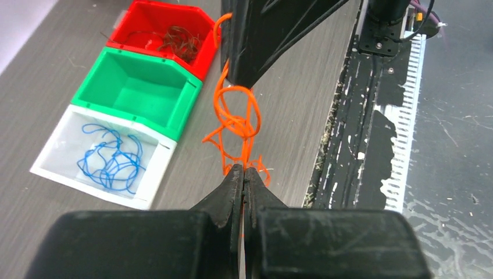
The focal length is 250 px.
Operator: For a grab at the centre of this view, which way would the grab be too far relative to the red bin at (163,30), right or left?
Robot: right
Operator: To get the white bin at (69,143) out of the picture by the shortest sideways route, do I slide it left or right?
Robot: left
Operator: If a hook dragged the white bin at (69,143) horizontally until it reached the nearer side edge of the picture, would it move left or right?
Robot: left
